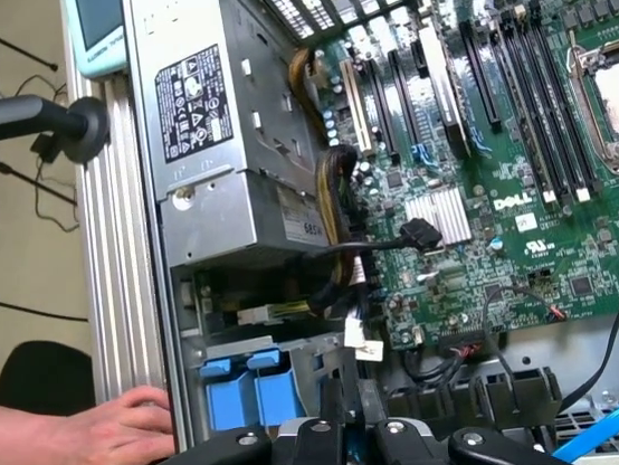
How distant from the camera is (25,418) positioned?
427 mm

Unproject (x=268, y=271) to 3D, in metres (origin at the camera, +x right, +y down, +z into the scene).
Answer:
(-0.032, 0.030, 0.345)

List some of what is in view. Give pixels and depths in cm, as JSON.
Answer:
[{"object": "green motherboard", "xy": [517, 167], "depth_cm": 33.3}, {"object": "power supply", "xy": [210, 122], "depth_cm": 26.6}]

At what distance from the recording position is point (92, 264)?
1.731 feet

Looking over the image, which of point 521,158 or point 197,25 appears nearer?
point 197,25

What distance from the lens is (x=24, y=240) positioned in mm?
1941

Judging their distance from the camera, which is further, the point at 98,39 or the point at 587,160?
the point at 98,39

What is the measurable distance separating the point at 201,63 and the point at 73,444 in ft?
1.17

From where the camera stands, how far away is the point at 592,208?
0.31m

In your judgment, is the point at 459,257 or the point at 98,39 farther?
the point at 98,39

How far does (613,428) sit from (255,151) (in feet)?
0.76

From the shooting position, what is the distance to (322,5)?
14.37 inches

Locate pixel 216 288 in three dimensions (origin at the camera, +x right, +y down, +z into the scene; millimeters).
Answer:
(-63, 38, 297)

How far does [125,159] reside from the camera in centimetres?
52.8

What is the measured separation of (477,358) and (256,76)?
26.9 centimetres

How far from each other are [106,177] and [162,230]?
12.18 inches

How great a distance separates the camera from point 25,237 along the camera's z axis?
6.371 ft

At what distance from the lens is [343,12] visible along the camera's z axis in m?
0.38
